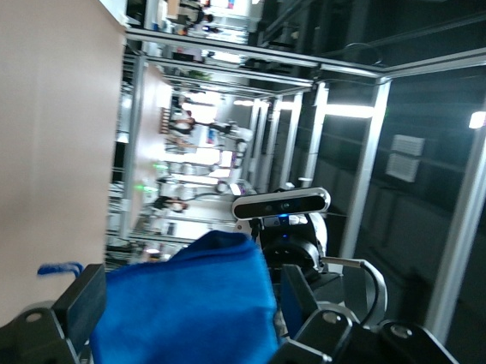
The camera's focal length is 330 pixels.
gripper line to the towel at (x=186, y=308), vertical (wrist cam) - down: 1.8 centimeters
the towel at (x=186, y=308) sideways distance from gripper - left: 0.5 centimeters
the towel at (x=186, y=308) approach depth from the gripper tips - 1.2 centimeters
